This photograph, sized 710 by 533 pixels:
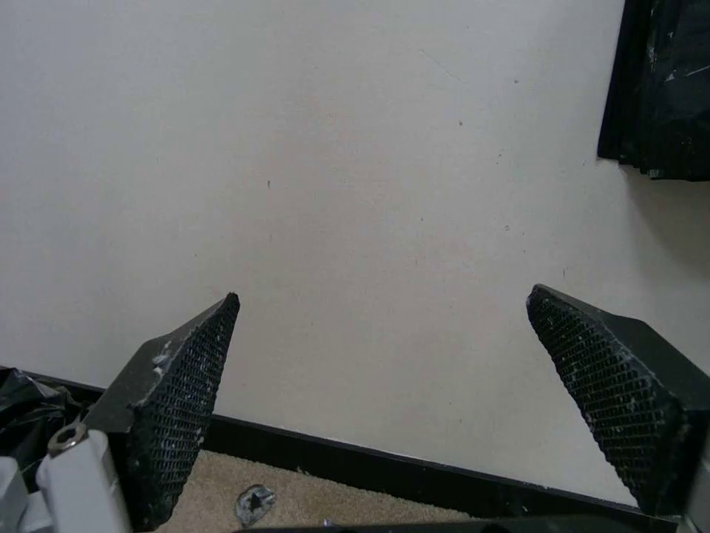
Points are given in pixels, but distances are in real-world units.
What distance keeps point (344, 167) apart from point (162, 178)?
0.278 m

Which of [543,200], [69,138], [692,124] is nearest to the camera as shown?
[692,124]

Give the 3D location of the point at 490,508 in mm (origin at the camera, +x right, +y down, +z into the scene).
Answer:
(193, 254, 508)

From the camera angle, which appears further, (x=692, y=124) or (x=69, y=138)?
(x=69, y=138)

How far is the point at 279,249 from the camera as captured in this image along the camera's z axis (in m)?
0.520

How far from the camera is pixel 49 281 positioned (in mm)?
598

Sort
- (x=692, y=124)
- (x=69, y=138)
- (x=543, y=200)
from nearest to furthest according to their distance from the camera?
(x=692, y=124) → (x=543, y=200) → (x=69, y=138)

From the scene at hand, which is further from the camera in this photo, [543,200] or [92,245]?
[92,245]

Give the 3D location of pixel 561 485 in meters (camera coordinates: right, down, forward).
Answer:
(0.291, 0.227, 0.502)

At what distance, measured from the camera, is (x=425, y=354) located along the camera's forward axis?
1.660 feet

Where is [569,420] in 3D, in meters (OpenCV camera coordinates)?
(0.291, 0.153, 0.486)

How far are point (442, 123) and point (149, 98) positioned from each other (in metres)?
0.418

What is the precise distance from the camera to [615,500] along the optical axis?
49.0 cm

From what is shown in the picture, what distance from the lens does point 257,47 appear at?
481mm

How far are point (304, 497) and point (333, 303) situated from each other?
22.4 cm

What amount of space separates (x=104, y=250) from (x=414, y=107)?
19.98 inches

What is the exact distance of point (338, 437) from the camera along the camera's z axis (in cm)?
54.8

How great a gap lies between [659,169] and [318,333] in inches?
17.18

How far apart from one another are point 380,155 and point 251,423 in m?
0.367

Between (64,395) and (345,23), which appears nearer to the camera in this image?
(345,23)

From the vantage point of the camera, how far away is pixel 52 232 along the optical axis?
1.914ft

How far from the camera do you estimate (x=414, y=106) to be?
457mm

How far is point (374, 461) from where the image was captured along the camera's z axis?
1.748 ft
